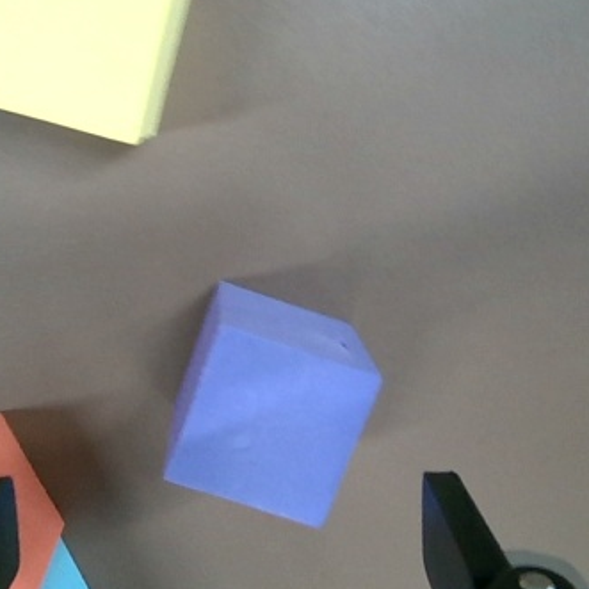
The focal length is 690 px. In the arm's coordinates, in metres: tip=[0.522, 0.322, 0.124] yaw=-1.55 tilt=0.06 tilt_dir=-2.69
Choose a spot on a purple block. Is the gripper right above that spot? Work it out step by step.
Purple block: at (283, 379)
Where the gripper would land: (226, 377)
Error right in the image ≈ 0.019 m
Error up in the image ≈ -0.001 m
Image right, in the arm's axes = (cos(yaw), sin(yaw)) = (cos(-1.55), sin(-1.55)) = (0.021, -1.000)
Image up, in the arm's axes = (-sin(yaw), cos(yaw)) = (1.000, 0.021)
Move = error right × image right + error up × image up = 0.019 × (0.021, -1.000) + (-0.001) × (1.000, 0.021) = (-0.001, -0.019) m
Goal = tip + move = (0.522, 0.322) + (-0.001, -0.019) = (0.521, 0.303) m
Length of the move = √((-0.001)² + (-0.019)²) = 0.019 m
Lined up (within 0.02 m)? 0.019 < 0.02, so yes
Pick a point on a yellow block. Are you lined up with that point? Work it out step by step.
Yellow block: at (70, 15)
Where the gripper would land: (226, 377)
Error right in the image ≈ -0.045 m
Error up in the image ≈ 0.117 m
Image right, in the arm's axes = (cos(yaw), sin(yaw)) = (cos(-1.55), sin(-1.55)) = (0.021, -1.000)
Image up, in the arm's axes = (-sin(yaw), cos(yaw)) = (1.000, 0.021)
Move = error right × image right + error up × image up = -0.045 × (0.021, -1.000) + 0.117 × (1.000, 0.021) = (0.116, 0.047) m
Goal = tip + move = (0.522, 0.322) + (0.116, 0.047) = (0.638, 0.369) m
Length of the move = √(0.116² + 0.047²) = 0.125 m
Lined up (within 0.02 m)? 0.125 ≥ 0.02, so no
